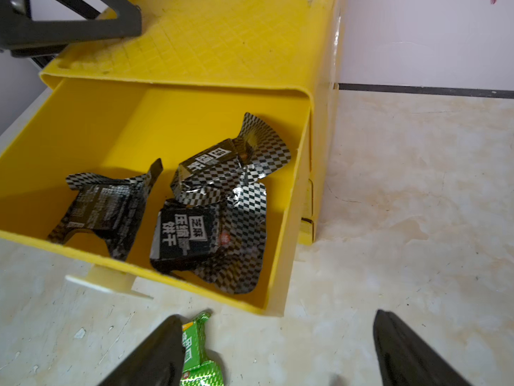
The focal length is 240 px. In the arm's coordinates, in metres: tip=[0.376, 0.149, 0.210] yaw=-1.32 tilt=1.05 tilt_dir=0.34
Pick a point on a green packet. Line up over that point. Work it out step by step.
Green packet: at (202, 385)
Spot straight below the gripper: (307, 346)
Gap right in the picture: about -0.109 m
Gap up in the picture: about -0.032 m
Picture right, in the arm's axes = (cos(yaw), sin(yaw)) = (cos(-1.32), sin(-1.32)) = (0.248, -0.969)
Picture up, in the arm's axes = (-sin(yaw), cos(yaw)) = (0.969, 0.248)
Move = gap right * picture right + gap up * picture up = -0.109 * (0.248, -0.969) + (-0.032) * (0.969, 0.248) = (-0.058, 0.098) m
Target = tip + move = (0.376, 0.149) + (-0.058, 0.098) = (0.318, 0.247) m
Length of the move = sqrt((-0.058)^2 + 0.098^2) = 0.114 m
Lined up before the move (within 0.02 m)? 0.114 >= 0.02, so no
